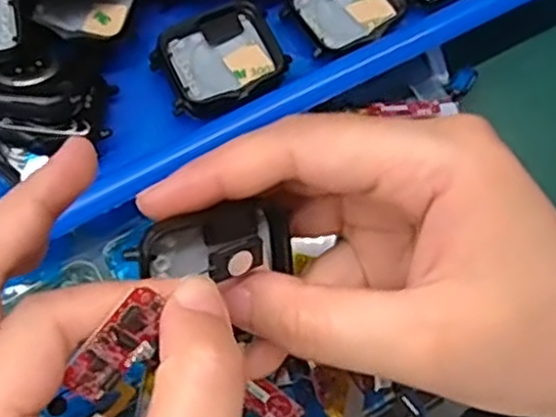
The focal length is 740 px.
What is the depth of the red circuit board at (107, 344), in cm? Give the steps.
Endpoints: (160, 295), (69, 394)
Actual span ≈ 3.1 cm
Span in the image = sqrt((160 - 69)^2 + (394 - 295)^2) = 134 px
Distance = focal length * actual span / span in the image = 740 * 3.1 / 134 = 17.1 cm
